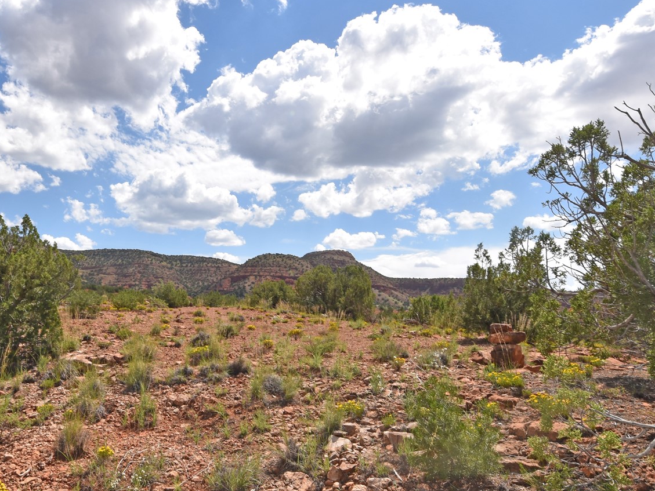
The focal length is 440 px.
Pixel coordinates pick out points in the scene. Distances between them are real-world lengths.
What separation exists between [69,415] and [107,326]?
586 cm

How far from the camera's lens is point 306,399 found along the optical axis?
6944 millimetres

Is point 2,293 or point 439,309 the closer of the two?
point 2,293

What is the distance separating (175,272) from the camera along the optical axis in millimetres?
73428

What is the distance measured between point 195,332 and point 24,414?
5.91 metres

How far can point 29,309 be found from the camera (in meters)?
7.97

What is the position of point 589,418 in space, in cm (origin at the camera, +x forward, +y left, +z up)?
(531, -257, -185)

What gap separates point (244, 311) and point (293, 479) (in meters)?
12.6

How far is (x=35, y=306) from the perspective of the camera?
8046mm

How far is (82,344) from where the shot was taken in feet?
29.8

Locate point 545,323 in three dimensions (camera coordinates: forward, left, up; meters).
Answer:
(5.79, -2.33, -0.94)

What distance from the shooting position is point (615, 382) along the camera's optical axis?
7997 mm

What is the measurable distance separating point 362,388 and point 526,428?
7.76 ft

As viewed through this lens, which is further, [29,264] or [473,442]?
[29,264]

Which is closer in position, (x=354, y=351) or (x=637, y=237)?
(x=637, y=237)

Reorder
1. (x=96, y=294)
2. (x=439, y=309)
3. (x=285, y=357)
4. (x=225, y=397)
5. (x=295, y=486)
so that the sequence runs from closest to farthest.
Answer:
(x=295, y=486), (x=225, y=397), (x=285, y=357), (x=96, y=294), (x=439, y=309)

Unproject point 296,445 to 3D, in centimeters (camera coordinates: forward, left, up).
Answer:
(528, 44, -246)

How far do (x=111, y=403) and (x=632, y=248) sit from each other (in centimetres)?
693

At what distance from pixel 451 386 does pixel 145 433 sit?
14.1 feet

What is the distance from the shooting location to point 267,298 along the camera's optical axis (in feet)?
79.0

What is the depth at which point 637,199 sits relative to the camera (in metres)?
5.68

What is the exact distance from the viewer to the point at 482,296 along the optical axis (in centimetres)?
1608

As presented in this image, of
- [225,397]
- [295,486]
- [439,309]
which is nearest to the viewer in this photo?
[295,486]
